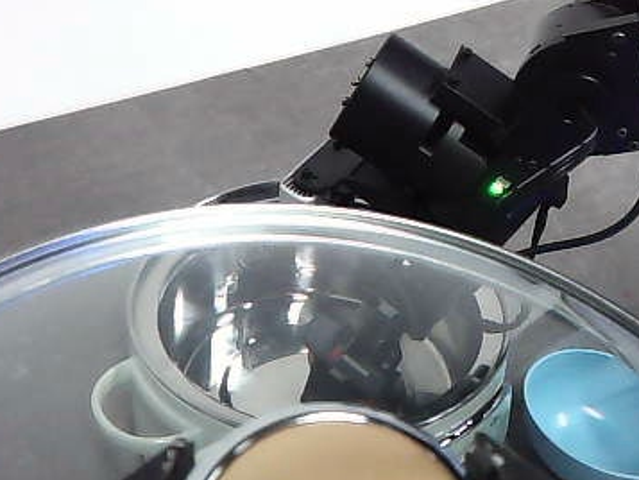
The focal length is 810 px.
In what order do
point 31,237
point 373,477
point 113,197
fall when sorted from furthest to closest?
point 113,197, point 31,237, point 373,477

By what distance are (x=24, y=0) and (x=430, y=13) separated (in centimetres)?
54.7

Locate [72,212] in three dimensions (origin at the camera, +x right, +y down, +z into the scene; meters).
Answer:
(-0.230, -0.025, 0.766)

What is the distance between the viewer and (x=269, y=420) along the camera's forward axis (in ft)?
0.369

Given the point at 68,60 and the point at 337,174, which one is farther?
the point at 68,60

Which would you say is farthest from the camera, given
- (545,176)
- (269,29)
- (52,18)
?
(269,29)

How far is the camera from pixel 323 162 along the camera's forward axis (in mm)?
437

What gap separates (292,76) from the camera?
98.6 cm

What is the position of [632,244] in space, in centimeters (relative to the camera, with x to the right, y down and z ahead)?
(29.3, 0.4, 75.8)

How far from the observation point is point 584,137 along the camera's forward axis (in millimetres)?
406

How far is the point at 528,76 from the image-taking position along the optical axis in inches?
15.68

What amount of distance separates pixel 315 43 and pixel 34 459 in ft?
2.259

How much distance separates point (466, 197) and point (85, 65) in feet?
1.979

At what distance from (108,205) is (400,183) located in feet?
1.396

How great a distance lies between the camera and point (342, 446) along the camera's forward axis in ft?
0.353

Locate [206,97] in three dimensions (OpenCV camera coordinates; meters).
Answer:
(-0.128, -0.161, 0.940)

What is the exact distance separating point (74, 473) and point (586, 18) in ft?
1.308

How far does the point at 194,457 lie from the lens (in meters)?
0.121

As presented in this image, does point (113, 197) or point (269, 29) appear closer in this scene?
point (113, 197)

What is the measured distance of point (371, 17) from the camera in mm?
1078

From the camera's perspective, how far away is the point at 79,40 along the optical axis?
2.879ft

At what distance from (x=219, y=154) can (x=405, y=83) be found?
18.47 inches

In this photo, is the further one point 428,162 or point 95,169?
point 95,169
